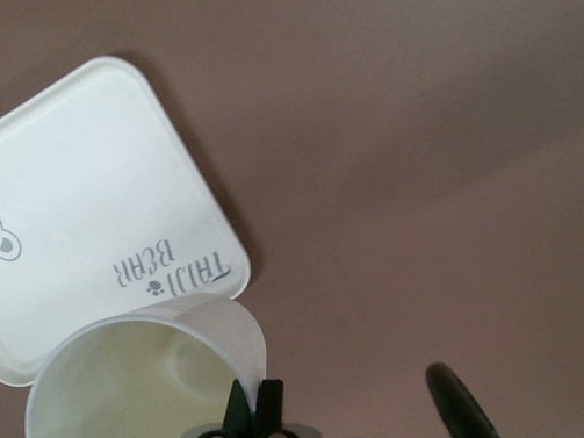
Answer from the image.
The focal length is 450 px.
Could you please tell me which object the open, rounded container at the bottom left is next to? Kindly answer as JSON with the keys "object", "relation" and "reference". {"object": "white cup", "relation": "next to", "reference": "white tray"}
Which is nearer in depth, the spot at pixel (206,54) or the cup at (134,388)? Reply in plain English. The cup at (134,388) is closest.
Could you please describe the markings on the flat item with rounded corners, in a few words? Grey "TAIJI BEAR" lettering, a paw print and part of a line drawing
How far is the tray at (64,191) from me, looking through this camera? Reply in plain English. The camera is 38.6 cm from the tray at (64,191).
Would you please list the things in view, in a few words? White tray, white cup, black gripper fingers, brown surface
